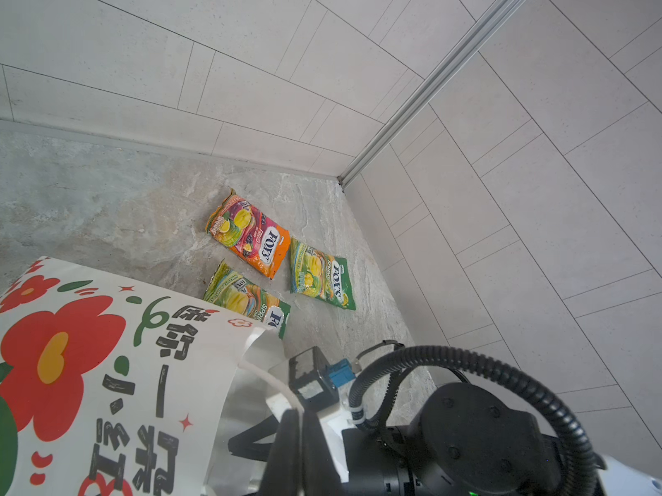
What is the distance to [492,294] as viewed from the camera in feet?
2.389

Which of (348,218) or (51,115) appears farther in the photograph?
(348,218)

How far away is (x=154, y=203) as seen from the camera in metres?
0.462

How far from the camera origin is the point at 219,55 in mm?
481

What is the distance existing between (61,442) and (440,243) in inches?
32.11

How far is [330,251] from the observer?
0.720 m

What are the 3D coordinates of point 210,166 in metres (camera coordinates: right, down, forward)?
(-0.271, -0.168, 0.592)

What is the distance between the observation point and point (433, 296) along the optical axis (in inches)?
32.37

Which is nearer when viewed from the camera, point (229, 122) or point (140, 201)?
point (140, 201)

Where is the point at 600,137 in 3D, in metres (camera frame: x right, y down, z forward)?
(0.506, -0.195, 0.611)

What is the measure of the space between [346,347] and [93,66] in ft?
2.113

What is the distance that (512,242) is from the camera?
70.1 cm

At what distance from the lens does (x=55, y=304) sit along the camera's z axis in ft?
0.634

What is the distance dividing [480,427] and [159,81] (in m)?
0.617

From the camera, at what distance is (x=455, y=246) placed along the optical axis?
782mm

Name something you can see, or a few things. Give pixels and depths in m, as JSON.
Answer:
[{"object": "orange-pink packet", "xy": [249, 234], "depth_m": 0.550}]

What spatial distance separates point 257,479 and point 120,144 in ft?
1.801
